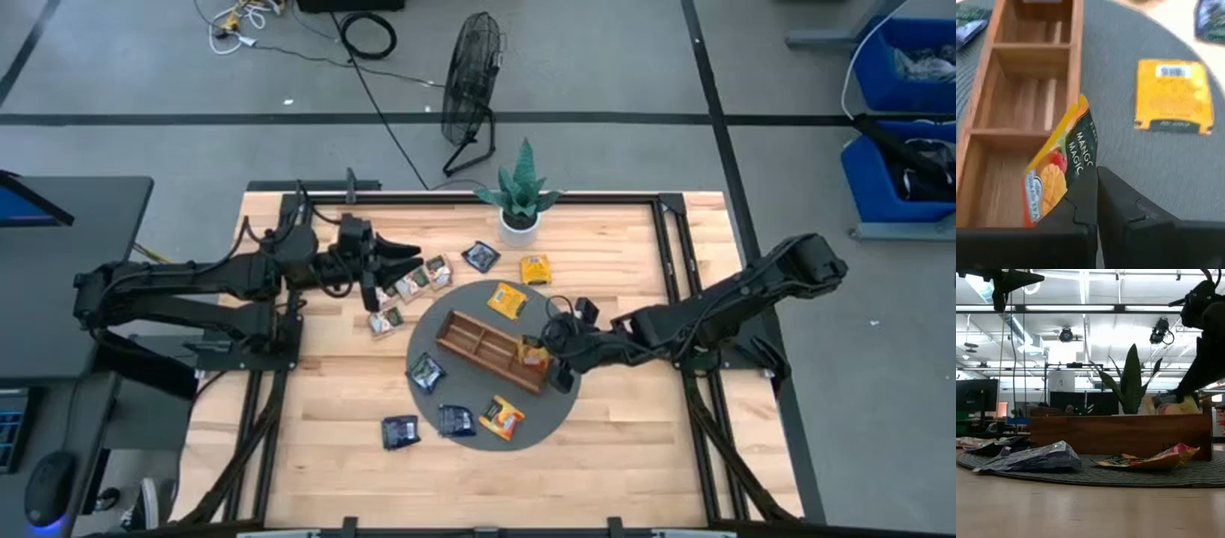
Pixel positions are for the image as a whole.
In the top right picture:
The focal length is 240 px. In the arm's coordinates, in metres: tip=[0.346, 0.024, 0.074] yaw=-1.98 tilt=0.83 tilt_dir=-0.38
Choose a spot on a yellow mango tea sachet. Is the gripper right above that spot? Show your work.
Yellow mango tea sachet: at (1059, 161)
Going straight down, the gripper lands at: (1090, 210)
Gap right in the picture ≈ -0.017 m
Gap up in the picture ≈ 0.012 m
Picture right, in the arm's axes = (cos(yaw), sin(yaw)) = (cos(-1.98), sin(-1.98)) = (-0.398, -0.917)
Picture up, in the arm's axes = (-sin(yaw), cos(yaw)) = (0.917, -0.398)
Move = gap right × picture right + gap up × picture up = -0.017 × (-0.398, -0.917) + 0.012 × (0.917, -0.398) = (0.018, 0.011) m
Goal = tip + move = (0.346, 0.024) + (0.018, 0.011) = (0.364, 0.035) m
Length of the move = √(0.018² + 0.011²) = 0.021 m
Lined up (within 0.02 m)? 0.021 ≥ 0.02, so no
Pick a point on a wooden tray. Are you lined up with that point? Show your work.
Wooden tray: at (981, 123)
Going straight down, the gripper lands at: (1090, 210)
Gap right in the picture ≈ -0.078 m
Gap up in the picture ≈ 0.055 m
Picture right, in the arm's axes = (cos(yaw), sin(yaw)) = (cos(-1.98), sin(-1.98)) = (-0.398, -0.917)
Picture up, in the arm's axes = (-sin(yaw), cos(yaw)) = (0.917, -0.398)
Move = gap right × picture right + gap up × picture up = -0.078 × (-0.398, -0.917) + 0.055 × (0.917, -0.398) = (0.081, 0.050) m
Goal = tip + move = (0.346, 0.024) + (0.081, 0.050) = (0.427, 0.074) m
Length of the move = √(0.081² + 0.050²) = 0.095 m
Lined up (within 0.02 m)? 0.095 ≥ 0.02, so no
